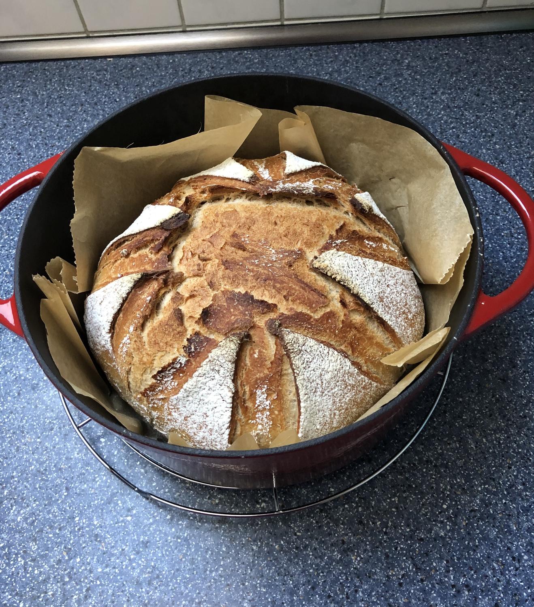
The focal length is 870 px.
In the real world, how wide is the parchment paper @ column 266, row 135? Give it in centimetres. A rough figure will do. about 30 cm
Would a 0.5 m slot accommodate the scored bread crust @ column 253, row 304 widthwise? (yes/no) yes
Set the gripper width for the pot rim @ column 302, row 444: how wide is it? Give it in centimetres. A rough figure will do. about 26 cm
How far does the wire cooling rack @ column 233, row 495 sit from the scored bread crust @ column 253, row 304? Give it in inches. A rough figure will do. about 5 in
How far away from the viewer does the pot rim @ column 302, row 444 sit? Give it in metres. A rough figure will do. about 0.47 m
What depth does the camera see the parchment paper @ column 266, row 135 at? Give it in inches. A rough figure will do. about 25 in
